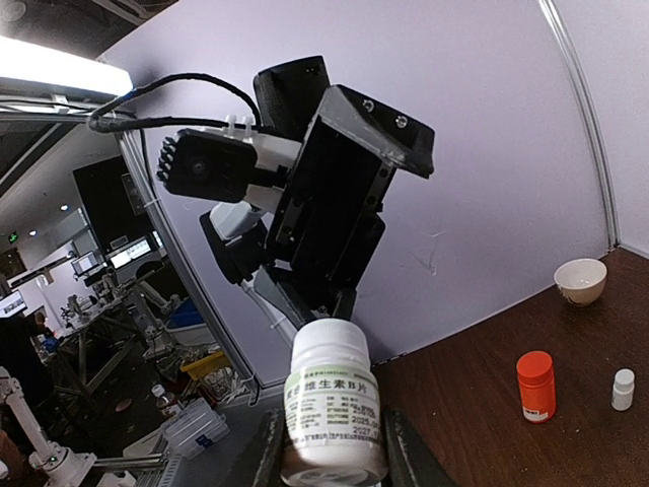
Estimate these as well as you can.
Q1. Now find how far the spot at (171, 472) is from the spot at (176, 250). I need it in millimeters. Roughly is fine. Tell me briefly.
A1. Just about 510mm.

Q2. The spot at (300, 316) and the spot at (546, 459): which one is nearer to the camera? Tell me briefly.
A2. The spot at (300, 316).

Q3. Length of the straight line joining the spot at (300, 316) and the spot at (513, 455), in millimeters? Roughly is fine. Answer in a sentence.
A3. It's about 428mm.

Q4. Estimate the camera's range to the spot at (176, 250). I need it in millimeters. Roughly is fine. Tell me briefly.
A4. About 720mm.

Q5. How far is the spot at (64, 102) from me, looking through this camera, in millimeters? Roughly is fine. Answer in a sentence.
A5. The depth is 407mm.

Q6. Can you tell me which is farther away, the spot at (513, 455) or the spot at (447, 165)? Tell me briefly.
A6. Looks like the spot at (447, 165).

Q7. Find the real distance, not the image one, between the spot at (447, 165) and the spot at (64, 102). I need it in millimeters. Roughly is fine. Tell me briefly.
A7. Close to 729mm.

